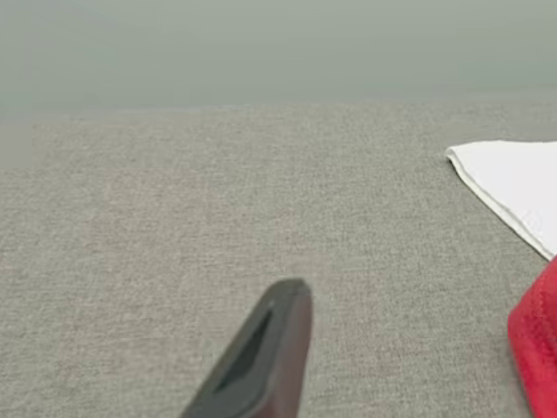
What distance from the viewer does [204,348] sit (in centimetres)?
23.0

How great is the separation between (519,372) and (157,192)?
0.638ft

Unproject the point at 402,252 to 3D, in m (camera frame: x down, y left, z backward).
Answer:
(0.017, -0.049, -0.258)

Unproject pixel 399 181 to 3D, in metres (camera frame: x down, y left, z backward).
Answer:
(-0.013, -0.057, -0.307)

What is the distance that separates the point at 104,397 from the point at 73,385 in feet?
0.04

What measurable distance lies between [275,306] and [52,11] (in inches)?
25.83

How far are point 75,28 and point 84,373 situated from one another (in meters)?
0.53

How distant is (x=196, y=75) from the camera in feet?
2.35

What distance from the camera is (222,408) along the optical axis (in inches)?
3.24

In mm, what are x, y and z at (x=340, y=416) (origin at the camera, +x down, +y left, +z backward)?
(62, -18, -196)

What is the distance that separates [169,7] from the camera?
68.0 cm

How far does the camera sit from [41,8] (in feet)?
2.27

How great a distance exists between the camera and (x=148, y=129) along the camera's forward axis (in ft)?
1.32

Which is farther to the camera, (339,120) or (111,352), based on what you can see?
(339,120)

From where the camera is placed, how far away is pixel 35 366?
0.777 feet

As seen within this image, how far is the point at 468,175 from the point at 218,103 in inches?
18.30

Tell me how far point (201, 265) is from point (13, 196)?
120 millimetres

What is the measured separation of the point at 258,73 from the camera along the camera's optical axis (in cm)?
71.0

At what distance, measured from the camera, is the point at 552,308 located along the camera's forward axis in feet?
0.61

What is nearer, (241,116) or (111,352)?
(111,352)
